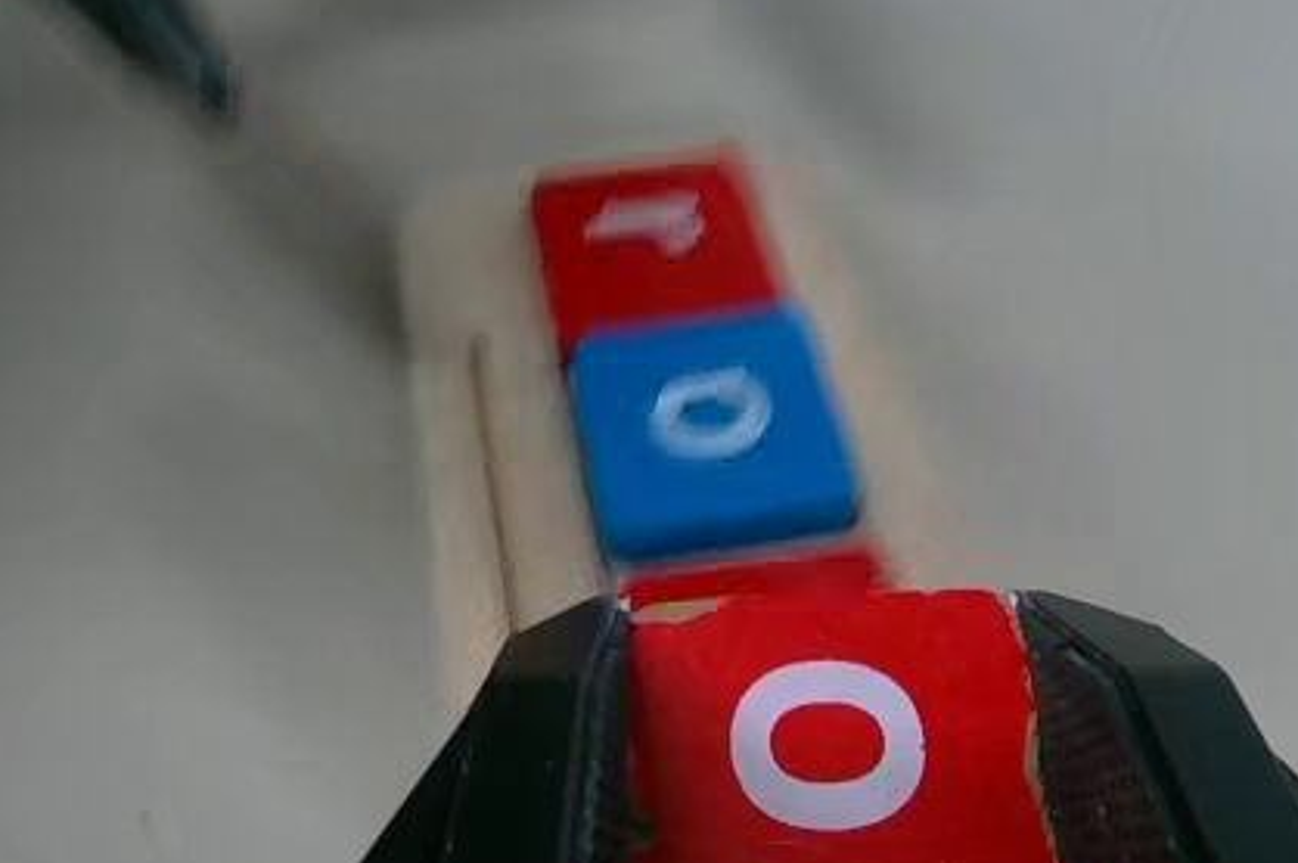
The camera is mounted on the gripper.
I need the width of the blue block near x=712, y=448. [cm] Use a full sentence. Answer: The blue block near x=712, y=448 measures 3.0 cm across.
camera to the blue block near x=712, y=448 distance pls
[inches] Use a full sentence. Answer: The blue block near x=712, y=448 has a depth from the camera of 5.5 in.
